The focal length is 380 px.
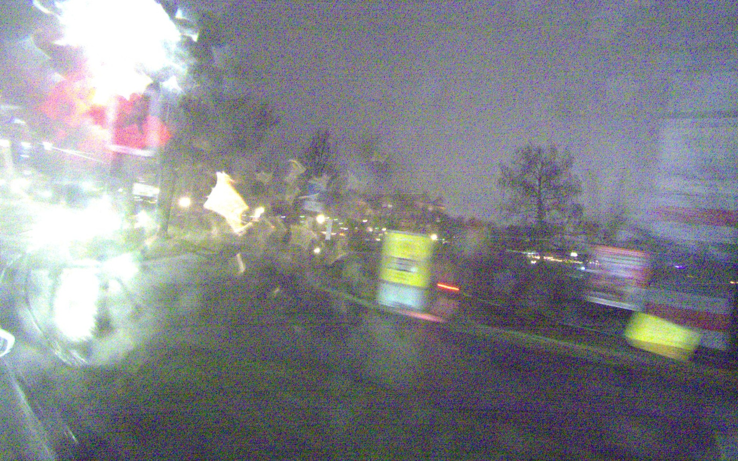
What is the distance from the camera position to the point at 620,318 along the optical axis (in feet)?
26.7

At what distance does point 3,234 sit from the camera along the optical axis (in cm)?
1186

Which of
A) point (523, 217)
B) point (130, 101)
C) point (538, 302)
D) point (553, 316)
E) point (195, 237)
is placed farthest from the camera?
point (523, 217)

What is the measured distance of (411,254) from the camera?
23.8ft

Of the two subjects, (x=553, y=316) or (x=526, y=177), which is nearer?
(x=553, y=316)

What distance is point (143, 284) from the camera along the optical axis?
7.09 meters

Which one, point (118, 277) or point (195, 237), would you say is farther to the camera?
point (195, 237)

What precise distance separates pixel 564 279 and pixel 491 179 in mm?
27303

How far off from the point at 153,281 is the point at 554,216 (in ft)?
105

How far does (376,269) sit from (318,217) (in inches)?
162

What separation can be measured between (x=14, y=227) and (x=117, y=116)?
12527 mm

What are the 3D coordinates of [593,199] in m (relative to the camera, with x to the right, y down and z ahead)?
(6.21, -1.09, 10.58)

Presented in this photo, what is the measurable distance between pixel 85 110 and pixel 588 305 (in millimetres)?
9476

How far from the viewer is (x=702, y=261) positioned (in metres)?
2.39

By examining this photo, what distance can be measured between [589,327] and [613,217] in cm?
309

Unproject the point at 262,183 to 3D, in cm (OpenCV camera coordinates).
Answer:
(-1065, -548, 3740)

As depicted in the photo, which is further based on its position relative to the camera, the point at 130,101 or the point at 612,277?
the point at 612,277

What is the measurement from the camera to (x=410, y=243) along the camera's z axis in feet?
23.9

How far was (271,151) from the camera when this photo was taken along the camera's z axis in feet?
130

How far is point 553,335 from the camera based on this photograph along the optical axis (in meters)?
7.22

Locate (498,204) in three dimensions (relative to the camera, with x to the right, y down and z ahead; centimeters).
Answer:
(1190, -325, 3530)

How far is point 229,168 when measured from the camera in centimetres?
2670

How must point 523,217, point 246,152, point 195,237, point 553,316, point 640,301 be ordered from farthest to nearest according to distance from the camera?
point 523,217 > point 195,237 > point 246,152 > point 553,316 > point 640,301
